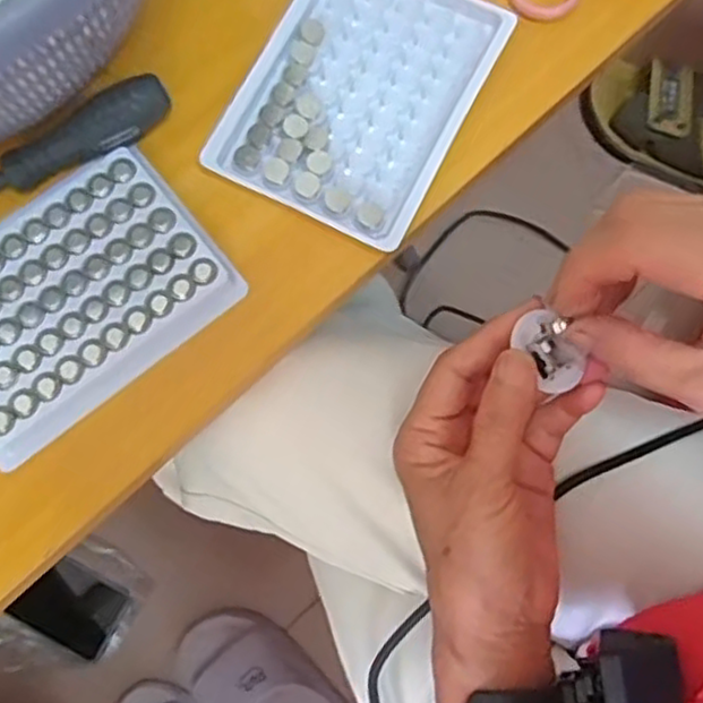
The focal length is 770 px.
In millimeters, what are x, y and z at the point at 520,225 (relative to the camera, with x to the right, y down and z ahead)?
(190, -141, 884)

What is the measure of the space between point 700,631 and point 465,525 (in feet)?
0.378

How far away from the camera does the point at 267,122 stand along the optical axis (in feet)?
1.153

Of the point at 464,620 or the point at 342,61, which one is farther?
the point at 342,61

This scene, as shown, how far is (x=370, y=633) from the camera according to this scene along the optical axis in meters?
0.392

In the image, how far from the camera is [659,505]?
1.183ft

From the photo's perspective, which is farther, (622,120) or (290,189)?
(622,120)

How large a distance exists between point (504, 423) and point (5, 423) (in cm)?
20.1

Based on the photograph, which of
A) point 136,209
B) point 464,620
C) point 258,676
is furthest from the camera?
point 258,676

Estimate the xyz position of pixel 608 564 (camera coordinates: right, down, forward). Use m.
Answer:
(0.119, 0.099, 0.358)

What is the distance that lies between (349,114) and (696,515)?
0.245 m

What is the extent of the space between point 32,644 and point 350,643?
1.611 feet

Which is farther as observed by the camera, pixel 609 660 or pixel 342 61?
pixel 342 61

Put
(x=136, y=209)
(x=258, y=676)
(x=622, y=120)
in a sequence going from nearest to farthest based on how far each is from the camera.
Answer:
(x=136, y=209), (x=258, y=676), (x=622, y=120)

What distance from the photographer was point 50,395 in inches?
12.47

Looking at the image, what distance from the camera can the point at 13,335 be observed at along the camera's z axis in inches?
12.76

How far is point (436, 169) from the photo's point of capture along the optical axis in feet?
1.153

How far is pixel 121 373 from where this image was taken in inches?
12.65

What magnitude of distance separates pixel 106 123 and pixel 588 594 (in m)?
0.303

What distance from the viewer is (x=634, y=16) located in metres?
0.380

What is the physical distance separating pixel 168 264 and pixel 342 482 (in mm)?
121

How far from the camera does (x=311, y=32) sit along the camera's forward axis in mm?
363

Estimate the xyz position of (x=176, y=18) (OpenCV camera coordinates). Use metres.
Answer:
(-0.086, -0.163, 0.384)
